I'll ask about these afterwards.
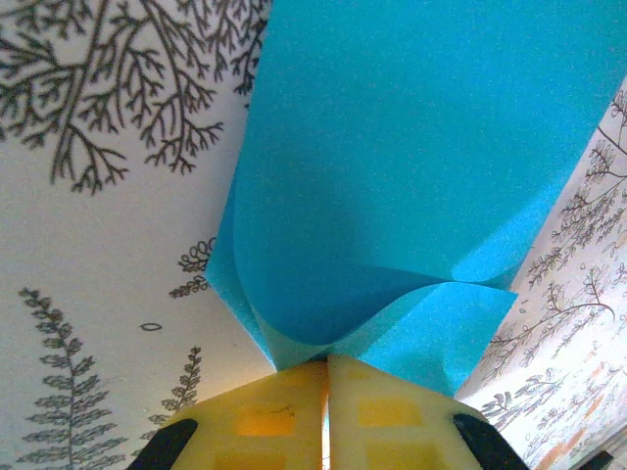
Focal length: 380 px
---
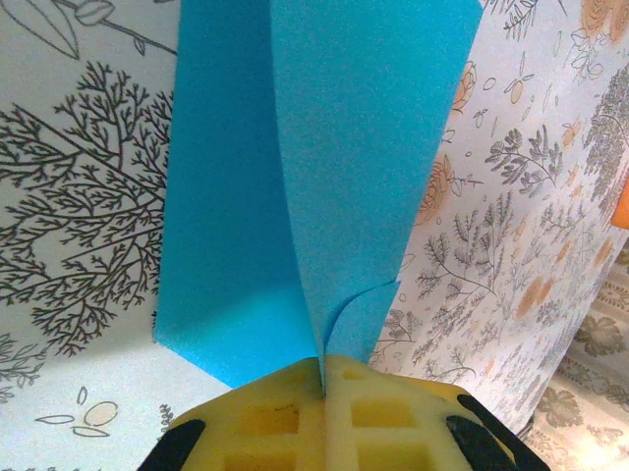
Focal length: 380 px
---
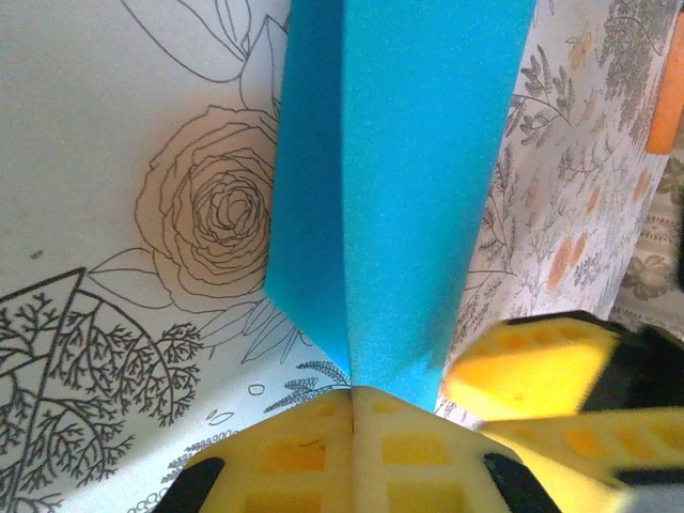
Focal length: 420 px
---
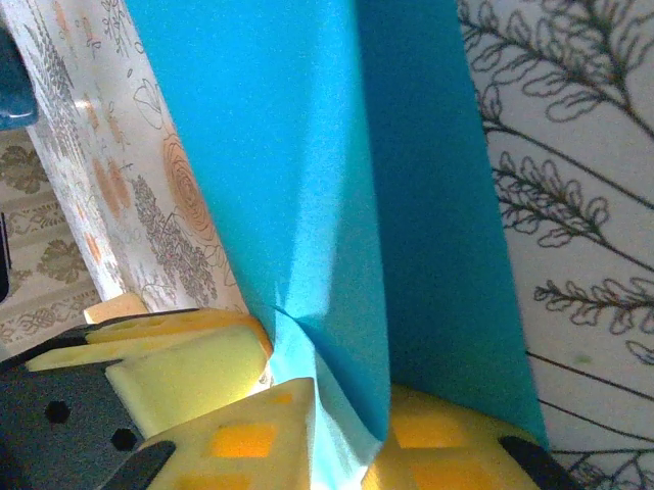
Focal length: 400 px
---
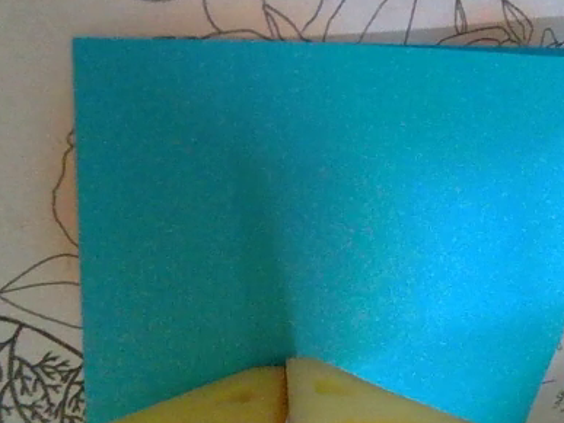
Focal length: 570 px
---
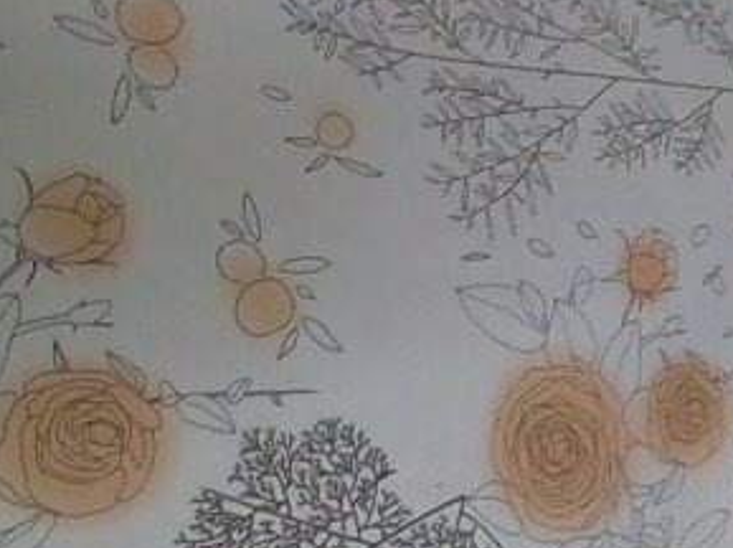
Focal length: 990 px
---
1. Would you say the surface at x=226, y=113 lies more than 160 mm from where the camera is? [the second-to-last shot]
No
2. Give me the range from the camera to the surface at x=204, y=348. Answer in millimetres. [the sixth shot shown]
Close to 195 mm.
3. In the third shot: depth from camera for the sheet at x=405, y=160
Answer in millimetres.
Maybe 102 mm.
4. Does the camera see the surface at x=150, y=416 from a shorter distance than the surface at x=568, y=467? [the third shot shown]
Yes
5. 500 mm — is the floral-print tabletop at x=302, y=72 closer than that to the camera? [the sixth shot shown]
Yes
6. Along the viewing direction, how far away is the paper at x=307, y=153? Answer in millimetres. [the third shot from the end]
Looks like 77 mm.
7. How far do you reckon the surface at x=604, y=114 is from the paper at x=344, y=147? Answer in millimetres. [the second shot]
Close to 248 mm.
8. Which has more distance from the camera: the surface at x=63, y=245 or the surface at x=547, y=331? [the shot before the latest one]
The surface at x=547, y=331, it's more distant.
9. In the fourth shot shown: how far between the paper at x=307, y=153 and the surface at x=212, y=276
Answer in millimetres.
Roughly 93 mm in a straight line.
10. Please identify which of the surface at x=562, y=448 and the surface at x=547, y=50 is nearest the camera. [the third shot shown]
The surface at x=562, y=448, it seems.
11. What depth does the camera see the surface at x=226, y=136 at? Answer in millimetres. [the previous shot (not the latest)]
Depth: 68 mm.
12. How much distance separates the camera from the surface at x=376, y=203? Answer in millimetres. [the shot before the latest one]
Close to 83 mm.
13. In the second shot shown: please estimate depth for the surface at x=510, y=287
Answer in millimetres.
Its depth is about 268 mm.
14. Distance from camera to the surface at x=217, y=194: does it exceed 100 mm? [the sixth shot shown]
Yes
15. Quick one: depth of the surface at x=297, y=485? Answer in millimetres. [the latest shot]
Depth: 197 mm.
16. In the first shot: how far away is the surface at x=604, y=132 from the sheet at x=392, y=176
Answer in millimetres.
My estimate is 85 mm.
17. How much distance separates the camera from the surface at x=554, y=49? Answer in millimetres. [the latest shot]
About 250 mm from the camera.
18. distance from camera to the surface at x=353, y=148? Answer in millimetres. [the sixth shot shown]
Estimated at 218 mm.
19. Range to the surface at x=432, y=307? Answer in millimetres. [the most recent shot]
Looks like 219 mm.
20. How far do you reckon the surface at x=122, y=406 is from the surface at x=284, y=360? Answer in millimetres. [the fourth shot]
They're about 45 mm apart.
